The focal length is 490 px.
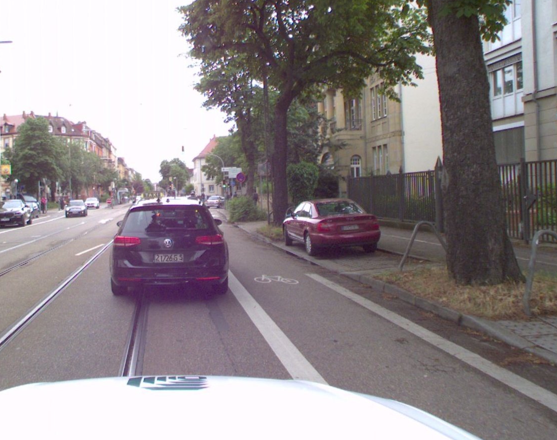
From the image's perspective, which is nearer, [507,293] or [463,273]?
[507,293]

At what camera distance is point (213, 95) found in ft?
96.0

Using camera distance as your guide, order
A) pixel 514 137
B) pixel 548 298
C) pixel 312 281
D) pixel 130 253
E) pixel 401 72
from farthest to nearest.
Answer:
pixel 514 137 → pixel 401 72 → pixel 312 281 → pixel 548 298 → pixel 130 253

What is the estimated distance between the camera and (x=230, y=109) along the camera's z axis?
2672cm

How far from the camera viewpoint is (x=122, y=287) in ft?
21.9

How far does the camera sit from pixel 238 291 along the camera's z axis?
7705 millimetres

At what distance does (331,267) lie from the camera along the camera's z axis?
1112 cm

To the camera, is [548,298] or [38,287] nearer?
[548,298]

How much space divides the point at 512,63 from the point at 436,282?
18.1m

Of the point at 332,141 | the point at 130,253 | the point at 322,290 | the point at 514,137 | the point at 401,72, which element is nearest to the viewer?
the point at 130,253

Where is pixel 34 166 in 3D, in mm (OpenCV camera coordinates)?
(-34405, -7365, 62647)

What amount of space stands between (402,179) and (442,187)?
37.8 feet

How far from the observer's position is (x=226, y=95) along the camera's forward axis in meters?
28.8

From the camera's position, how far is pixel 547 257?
10997mm

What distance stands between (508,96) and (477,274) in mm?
18041

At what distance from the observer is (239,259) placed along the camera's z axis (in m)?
11.7

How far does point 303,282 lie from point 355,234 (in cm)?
386

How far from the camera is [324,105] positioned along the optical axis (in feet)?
132

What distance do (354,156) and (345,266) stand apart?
26.6 metres

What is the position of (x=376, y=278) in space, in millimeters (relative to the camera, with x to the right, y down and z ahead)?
(1522, 955, 8939)

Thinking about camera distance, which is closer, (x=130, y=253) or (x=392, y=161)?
(x=130, y=253)

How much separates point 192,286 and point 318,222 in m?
5.80

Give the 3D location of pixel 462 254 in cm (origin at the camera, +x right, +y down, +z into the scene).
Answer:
(244, 45, 772)
